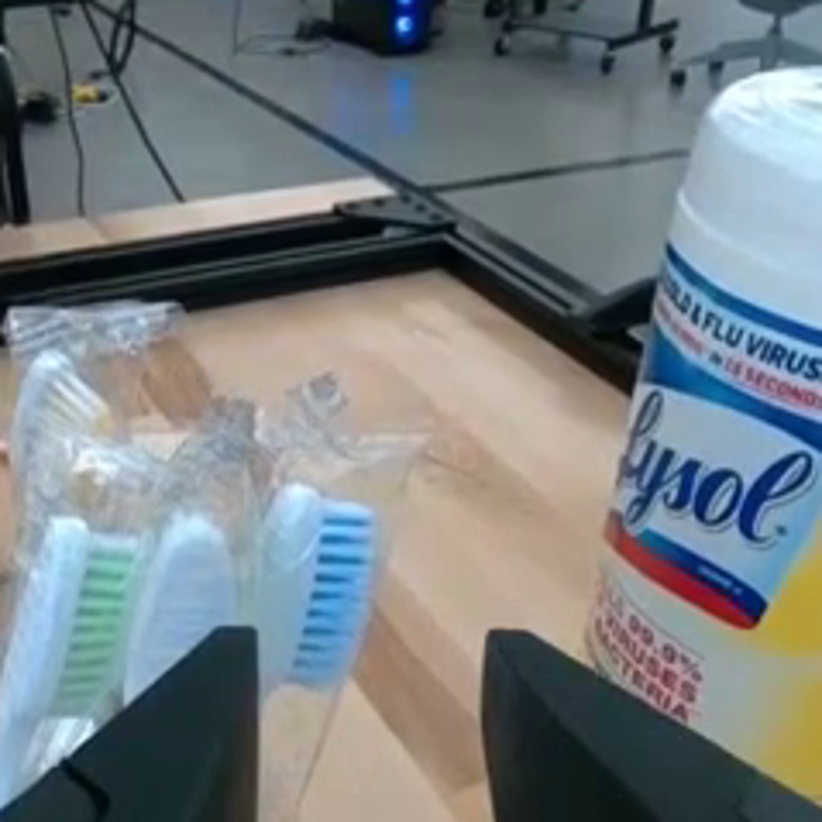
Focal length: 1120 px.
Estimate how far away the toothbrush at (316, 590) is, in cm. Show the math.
Physical size ≈ 2.9 cm
Opposite edges: (316, 490), (316, 686)
Size in pixels = 686 − 490 = 196 px
Distance = focal length × physical size / size in pixels = 1120 × 2.9 / 196 = 16.6 cm
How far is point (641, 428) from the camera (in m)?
0.28
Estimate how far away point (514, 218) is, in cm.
327.2
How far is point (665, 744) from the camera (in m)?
0.08
